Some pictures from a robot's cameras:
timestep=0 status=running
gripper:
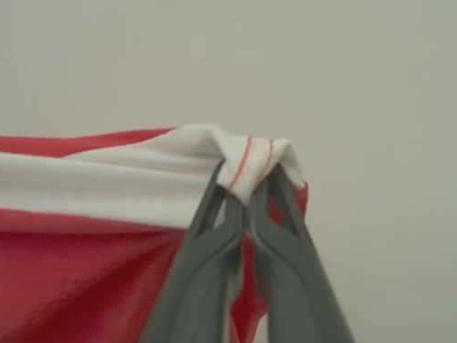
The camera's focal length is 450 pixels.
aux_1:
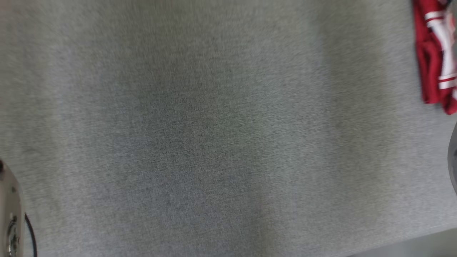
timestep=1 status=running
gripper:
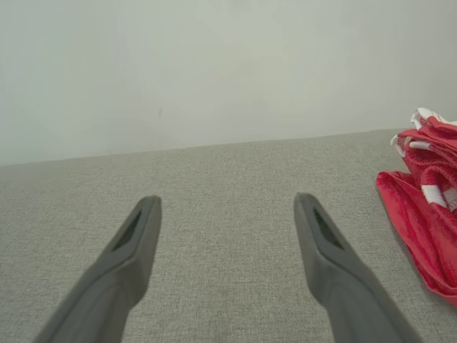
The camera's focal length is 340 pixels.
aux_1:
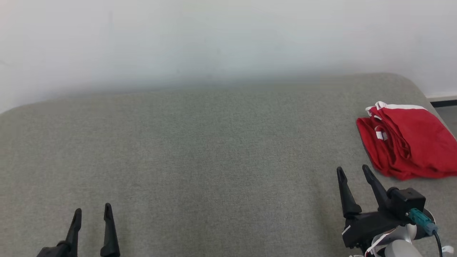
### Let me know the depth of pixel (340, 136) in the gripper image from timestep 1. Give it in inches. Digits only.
17.7

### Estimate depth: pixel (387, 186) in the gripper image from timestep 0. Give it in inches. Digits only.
14.0

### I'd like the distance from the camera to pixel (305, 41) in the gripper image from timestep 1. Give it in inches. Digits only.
22.0

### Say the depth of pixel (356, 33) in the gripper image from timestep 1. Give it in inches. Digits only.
21.5

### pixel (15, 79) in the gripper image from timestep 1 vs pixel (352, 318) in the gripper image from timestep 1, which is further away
pixel (15, 79) in the gripper image from timestep 1

